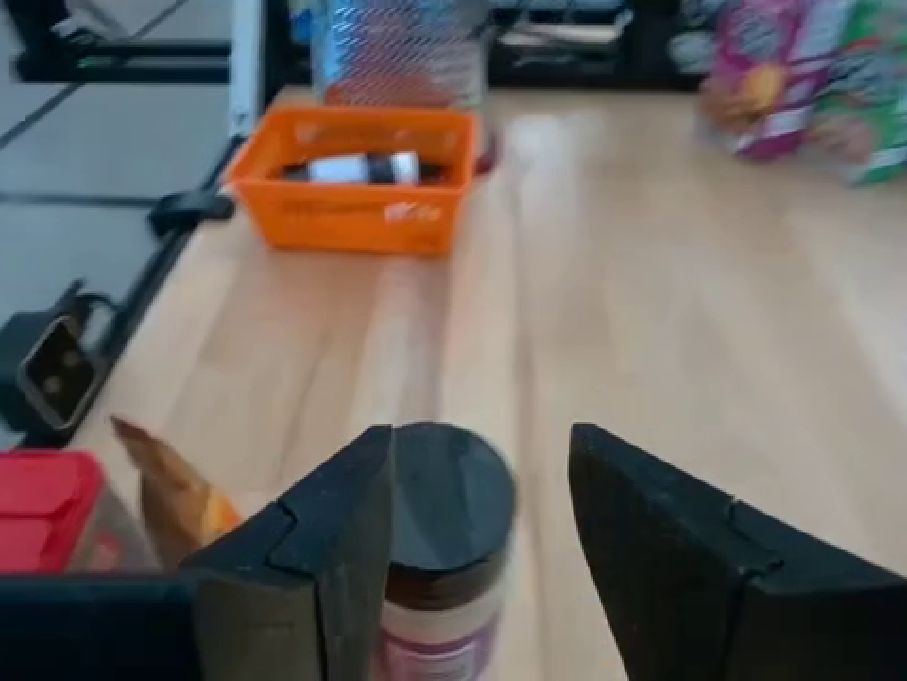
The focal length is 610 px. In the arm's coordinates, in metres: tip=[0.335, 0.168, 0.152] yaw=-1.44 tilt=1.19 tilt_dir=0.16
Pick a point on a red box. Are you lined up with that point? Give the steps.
Red box: pixel (2, 507)
Going straight down, the gripper lands at: (480, 578)
Offset right in the picture ≈ -0.145 m
Offset up in the picture ≈ 0.035 m
Picture right, in the arm's axes = (cos(yaw), sin(yaw)) = (cos(-1.44), sin(-1.44)) = (0.130, -0.991)
Picture up, in the arm's axes = (-sin(yaw), cos(yaw)) = (0.991, 0.130)
Move = offset right * picture right + offset up * picture up = -0.145 * (0.130, -0.991) + 0.035 * (0.991, 0.130) = (0.016, 0.148) m
Target = tip + move = (0.335, 0.168) + (0.016, 0.148) = (0.351, 0.316) m
Length of the move = sqrt(0.016^2 + 0.148^2) = 0.149 m
Lined up (within 0.02 m)? 0.149 >= 0.02, so no
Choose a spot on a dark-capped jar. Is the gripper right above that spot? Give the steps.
Dark-capped jar: pixel (443, 530)
Going straight down, the gripper lands at: (480, 578)
Offset right in the picture ≈ -0.008 m
Offset up in the picture ≈ 0.009 m
Picture right, in the arm's axes = (cos(yaw), sin(yaw)) = (cos(-1.44), sin(-1.44)) = (0.130, -0.991)
Picture up, in the arm's axes = (-sin(yaw), cos(yaw)) = (0.991, 0.130)
Move = offset right * picture right + offset up * picture up = -0.008 * (0.130, -0.991) + 0.009 * (0.991, 0.130) = (0.008, 0.009) m
Target = tip + move = (0.335, 0.168) + (0.008, 0.009) = (0.343, 0.177) m
Length of the move = sqrt(0.008^2 + 0.009^2) = 0.012 m
Lined up (within 0.02 m)? 0.012 < 0.02, so yes
